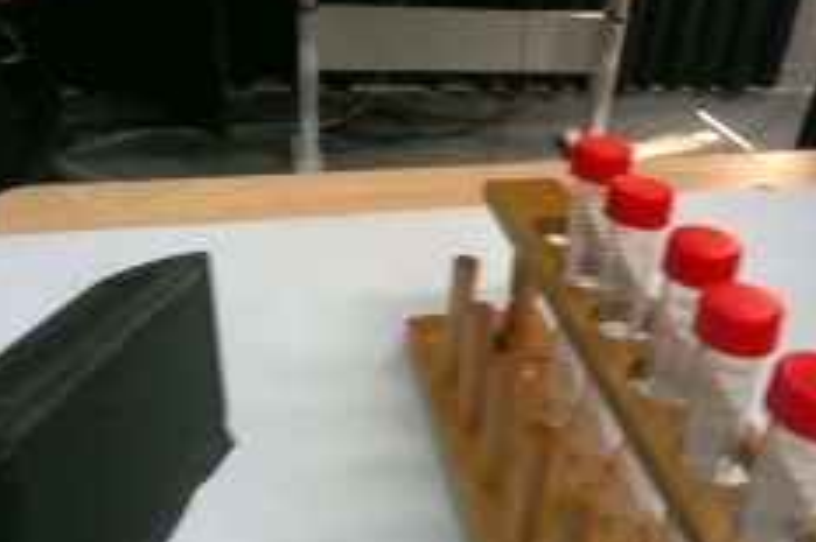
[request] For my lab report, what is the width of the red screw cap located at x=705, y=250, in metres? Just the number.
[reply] 0.02
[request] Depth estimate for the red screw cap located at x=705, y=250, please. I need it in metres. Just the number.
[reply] 0.20
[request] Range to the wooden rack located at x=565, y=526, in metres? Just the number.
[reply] 0.21
